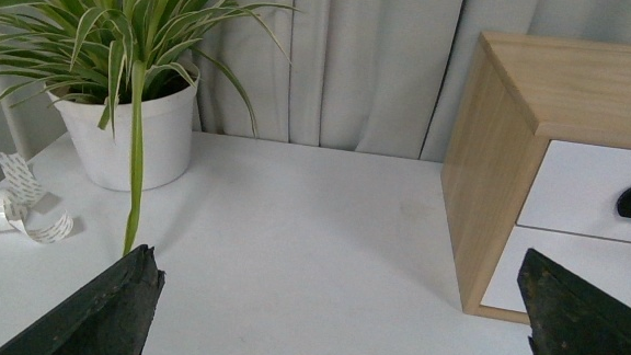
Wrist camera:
Give the distance from the end effector fingertips to the potted spider plant.
a: 16.5 centimeters
b: 3.5 centimeters
c: 7.6 centimeters
d: 36.1 centimeters
d
Is the drawer at 582,179 left or right of the robot hand?
a: left
b: right
b
